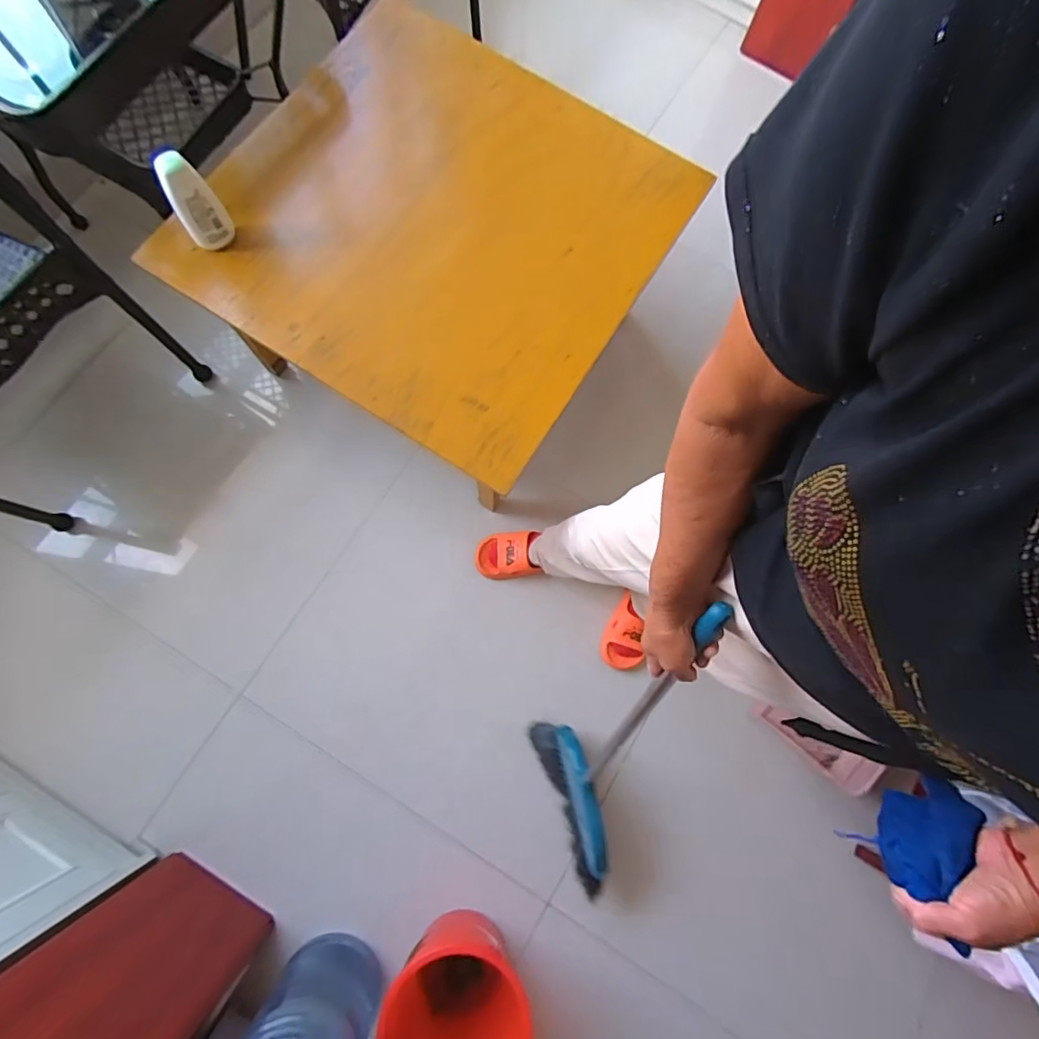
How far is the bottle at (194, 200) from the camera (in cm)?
85.2
